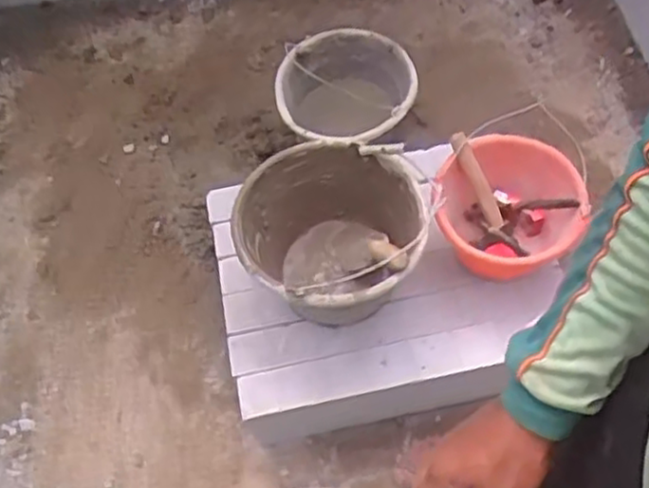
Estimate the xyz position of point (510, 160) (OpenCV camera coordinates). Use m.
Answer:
(0.312, -0.139, 1.218)

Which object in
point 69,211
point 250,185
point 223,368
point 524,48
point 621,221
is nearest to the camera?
point 621,221

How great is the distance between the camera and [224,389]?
140.5cm

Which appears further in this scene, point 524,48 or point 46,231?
point 524,48

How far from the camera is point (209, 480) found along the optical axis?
131.0 centimetres

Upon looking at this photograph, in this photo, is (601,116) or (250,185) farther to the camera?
(601,116)

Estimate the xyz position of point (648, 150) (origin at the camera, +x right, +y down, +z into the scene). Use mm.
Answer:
(212, -61, 475)

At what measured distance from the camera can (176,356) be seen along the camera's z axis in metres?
1.458

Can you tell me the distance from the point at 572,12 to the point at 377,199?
37.66 inches

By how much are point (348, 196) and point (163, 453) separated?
0.585 m

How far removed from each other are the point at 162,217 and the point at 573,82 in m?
1.008

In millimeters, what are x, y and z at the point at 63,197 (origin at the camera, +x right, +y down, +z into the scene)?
(-573, -104, 1609)

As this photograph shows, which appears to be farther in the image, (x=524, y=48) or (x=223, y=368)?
(x=524, y=48)

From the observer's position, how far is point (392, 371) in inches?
47.23

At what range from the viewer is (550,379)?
1.726ft

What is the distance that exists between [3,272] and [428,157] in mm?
899

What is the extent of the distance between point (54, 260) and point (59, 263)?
0.037 feet

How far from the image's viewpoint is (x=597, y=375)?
523 millimetres

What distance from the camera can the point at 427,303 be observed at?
1.238 metres

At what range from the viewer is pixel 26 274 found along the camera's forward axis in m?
1.503

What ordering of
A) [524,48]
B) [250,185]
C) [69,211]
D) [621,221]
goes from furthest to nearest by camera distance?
[524,48], [69,211], [250,185], [621,221]

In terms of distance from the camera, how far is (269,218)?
121.1cm

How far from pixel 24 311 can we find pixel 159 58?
0.709m
